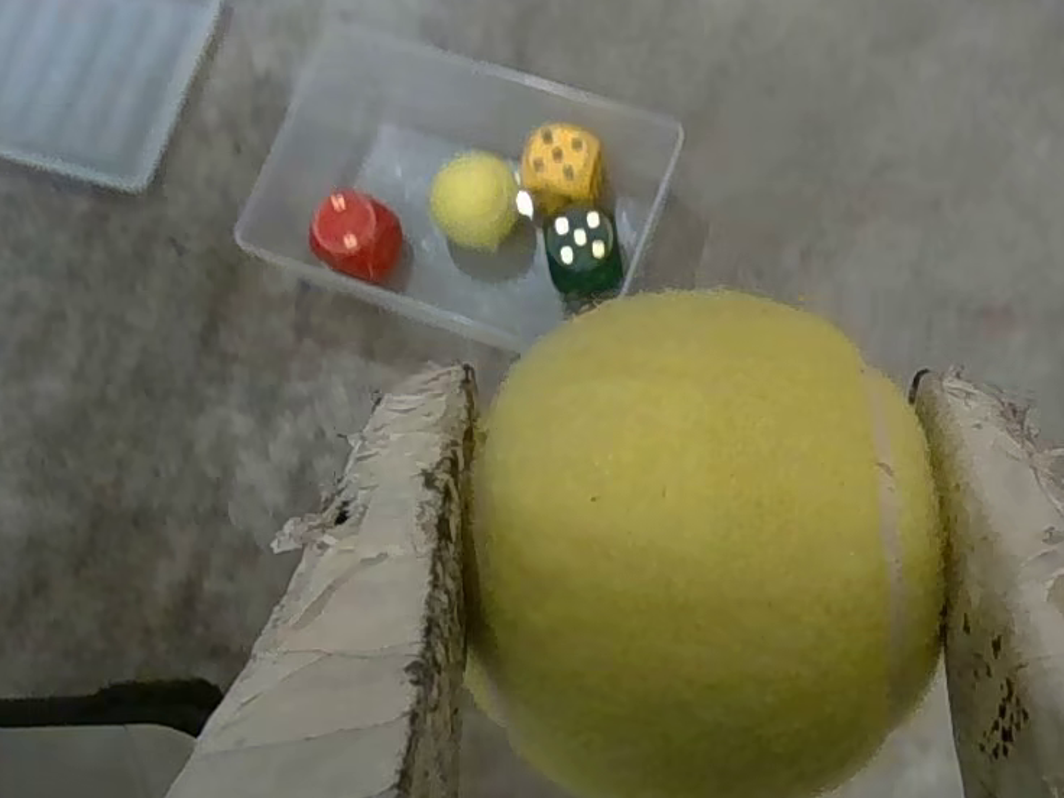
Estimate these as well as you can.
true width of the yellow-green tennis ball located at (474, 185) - 6.1 cm
